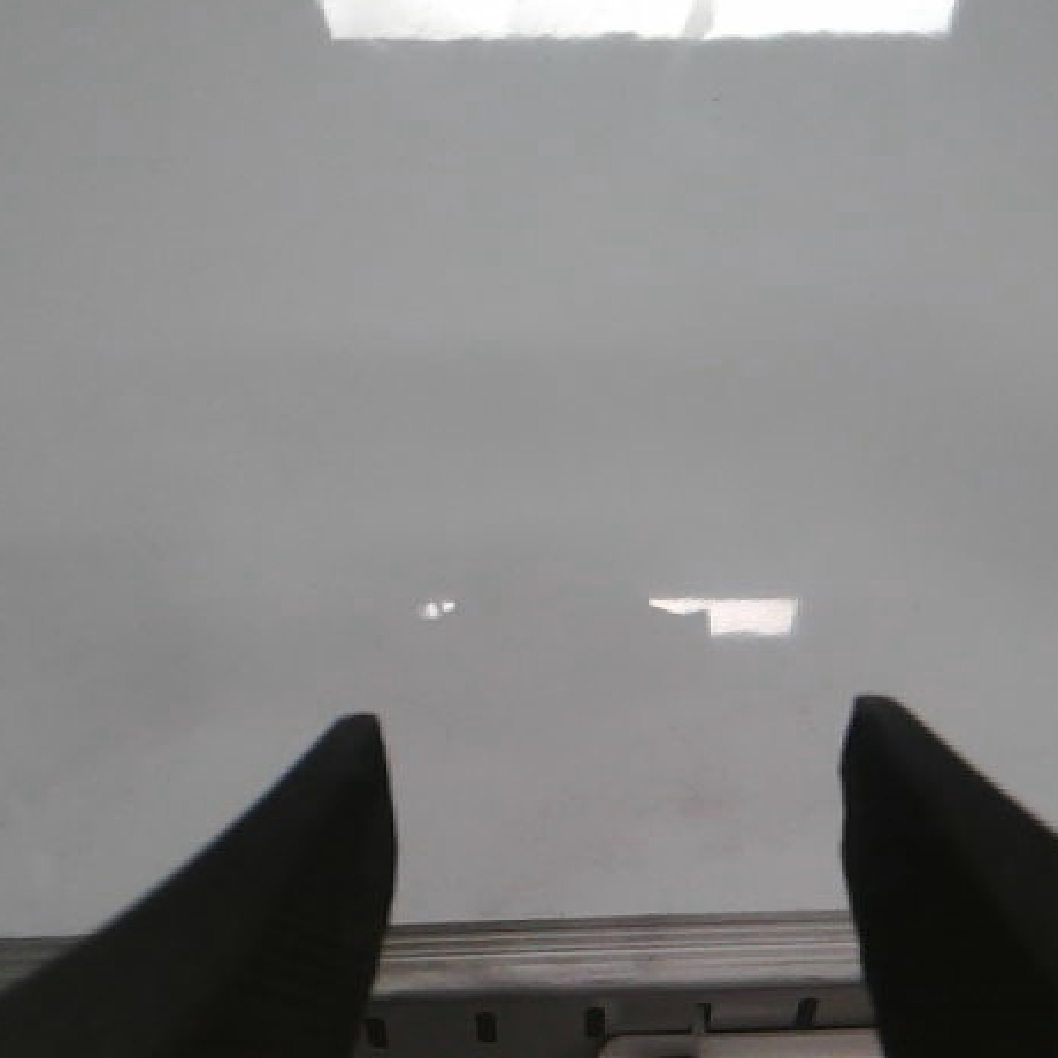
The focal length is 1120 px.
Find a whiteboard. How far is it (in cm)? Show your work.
Position in the image: (589, 412)
Edge pixels: (608, 40), (608, 914)
Size in pixels = 914 - 40 = 874 px
Real size ~ 24.3 cm
Distance from the camera = focal length * real size / size in pixels = 1120 * 24.3 / 874 = 31.1 cm
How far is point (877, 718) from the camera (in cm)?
10.9
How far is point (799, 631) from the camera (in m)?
0.317
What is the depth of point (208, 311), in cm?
30.9
